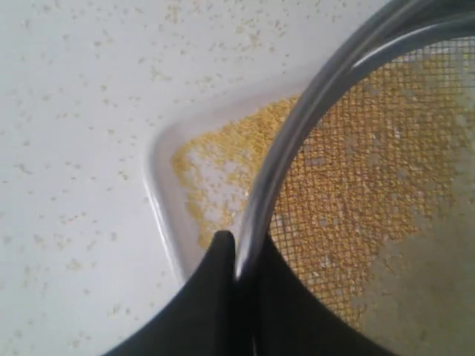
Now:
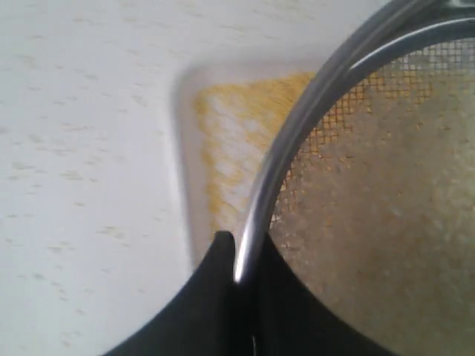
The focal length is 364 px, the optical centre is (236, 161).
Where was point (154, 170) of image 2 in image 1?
[145, 232]
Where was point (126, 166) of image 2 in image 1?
[119, 234]
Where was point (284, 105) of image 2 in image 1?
[260, 141]
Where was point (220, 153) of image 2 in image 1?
[207, 202]
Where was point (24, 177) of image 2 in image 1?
[26, 265]
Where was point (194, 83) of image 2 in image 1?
[166, 140]
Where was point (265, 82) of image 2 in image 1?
[236, 123]
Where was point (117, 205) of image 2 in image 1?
[117, 274]
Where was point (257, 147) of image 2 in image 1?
[240, 186]
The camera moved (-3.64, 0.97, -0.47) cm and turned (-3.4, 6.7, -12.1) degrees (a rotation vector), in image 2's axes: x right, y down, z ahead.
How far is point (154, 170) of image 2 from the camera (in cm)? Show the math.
Same point in image 1: (145, 232)
Lens distortion: small
Corrected for the turn = (145, 232) rotated by (3.4, -6.7, 12.1) degrees = (88, 187)
Parallax in x = 88 - 154 = -66 px
Pixels from centre = 88 - 236 = -148 px
Depth = (focal length × move right - pixels from centre × move ahead) / parallax = (364 × (-3.64) - (-148) × (-0.47)) / (-66) = (-1324.96 - 69.56) / (-66) = -1394.52 / (-66) = 21.1 cm
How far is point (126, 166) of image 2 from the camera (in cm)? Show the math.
Same point in image 1: (119, 234)
Lens distortion: small
Corrected for the turn = (119, 234) rotated by (3.4, -6.7, 12.1) degrees = (60, 183)
Parallax in x = 60 - 126 = -66 px
Pixels from centre = 60 - 236 = -176 px
Depth = (focal length × move right - pixels from centre × move ahead) / parallax = (364 × (-3.64) - (-176) × (-0.47)) / (-66) = (-1324.96 - 82.72) / (-66) = -1407.68 / (-66) = 21.3 cm
